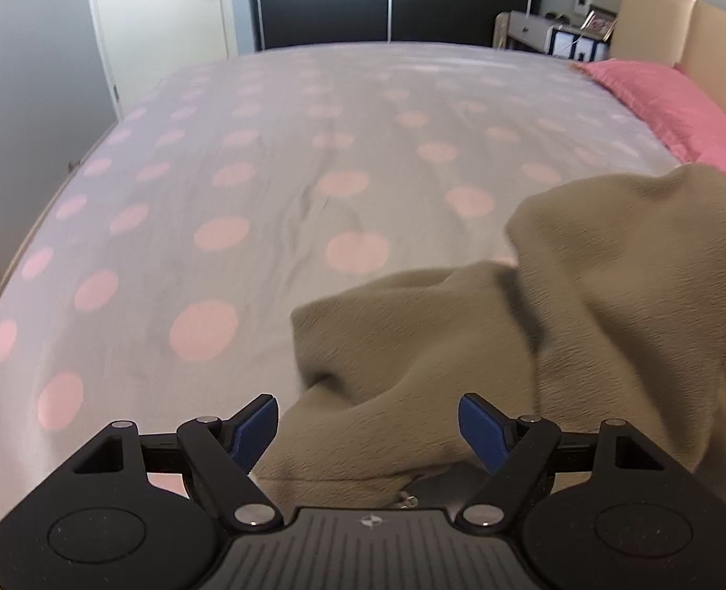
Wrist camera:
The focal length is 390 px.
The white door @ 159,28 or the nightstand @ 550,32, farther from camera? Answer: The white door sits farther back.
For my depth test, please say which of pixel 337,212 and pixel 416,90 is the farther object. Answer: Pixel 416,90, I'd say.
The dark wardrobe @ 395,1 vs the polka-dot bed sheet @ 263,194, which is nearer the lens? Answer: The polka-dot bed sheet is the nearer one.
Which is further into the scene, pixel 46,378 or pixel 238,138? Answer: Pixel 238,138 is the farther one.
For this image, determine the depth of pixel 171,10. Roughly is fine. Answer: About 159 cm from the camera.
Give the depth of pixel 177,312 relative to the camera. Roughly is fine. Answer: Around 38 cm.
